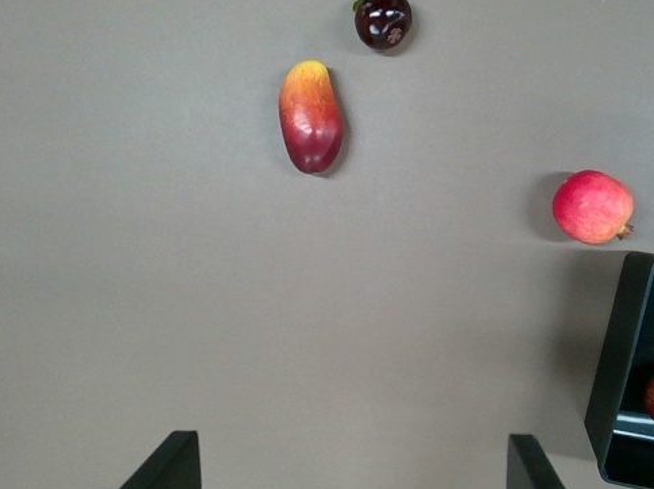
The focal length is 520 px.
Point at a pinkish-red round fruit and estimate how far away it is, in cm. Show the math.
Pixel: (592, 204)
Edges: (553, 206), (633, 206)
Apparent span = 633 - 553 = 80 px
Real span ≈ 7.7 cm
Depth = focal length × real span / apparent span = 520 × 7.7 / 80 = 50.0 cm
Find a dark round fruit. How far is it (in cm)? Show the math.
Pixel: (383, 14)
Edges: (354, 21), (411, 16)
Apparent span = √((411 - 354)² + (21 - 16)²) = 57 px
Real span ≈ 5.9 cm
Depth = focal length × real span / apparent span = 520 × 5.9 / 57 = 53.8 cm
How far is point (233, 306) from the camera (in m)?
0.658
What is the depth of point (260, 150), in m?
0.624
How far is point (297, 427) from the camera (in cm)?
67.4
